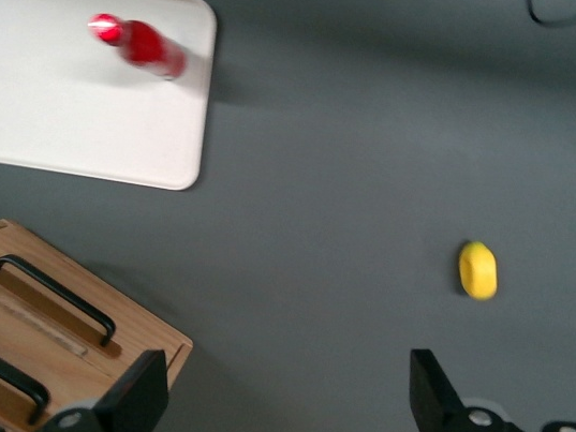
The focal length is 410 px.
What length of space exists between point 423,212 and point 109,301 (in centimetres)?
48.3

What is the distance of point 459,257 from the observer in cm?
62.7

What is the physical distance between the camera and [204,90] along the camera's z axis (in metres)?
0.59

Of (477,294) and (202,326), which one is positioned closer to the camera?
(477,294)

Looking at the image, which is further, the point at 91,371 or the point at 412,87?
the point at 412,87

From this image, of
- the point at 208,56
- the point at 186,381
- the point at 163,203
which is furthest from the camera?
the point at 186,381

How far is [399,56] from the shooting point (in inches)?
22.64

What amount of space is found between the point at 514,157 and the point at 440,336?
0.30 m

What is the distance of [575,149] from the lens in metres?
0.59

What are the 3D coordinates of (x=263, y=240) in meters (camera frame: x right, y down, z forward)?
(-0.037, 0.037, 0.630)

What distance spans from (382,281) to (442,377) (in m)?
0.54

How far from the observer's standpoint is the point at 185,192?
62.0 cm

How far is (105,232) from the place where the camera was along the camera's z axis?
0.63m

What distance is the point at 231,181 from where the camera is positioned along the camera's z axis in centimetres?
61.5

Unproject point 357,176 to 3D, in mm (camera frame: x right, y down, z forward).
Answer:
(104, -59, 608)

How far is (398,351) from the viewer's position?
2.162ft

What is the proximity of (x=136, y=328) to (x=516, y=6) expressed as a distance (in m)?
0.70

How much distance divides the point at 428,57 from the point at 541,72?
6.58 inches

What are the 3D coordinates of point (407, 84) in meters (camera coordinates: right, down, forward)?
(0.171, -0.189, 0.582)

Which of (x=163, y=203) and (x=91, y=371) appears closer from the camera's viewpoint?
(x=91, y=371)

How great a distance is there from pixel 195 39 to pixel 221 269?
0.34 m

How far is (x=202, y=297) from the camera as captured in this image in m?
0.65

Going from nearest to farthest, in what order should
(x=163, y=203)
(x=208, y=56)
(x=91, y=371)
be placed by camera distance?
(x=91, y=371) → (x=208, y=56) → (x=163, y=203)
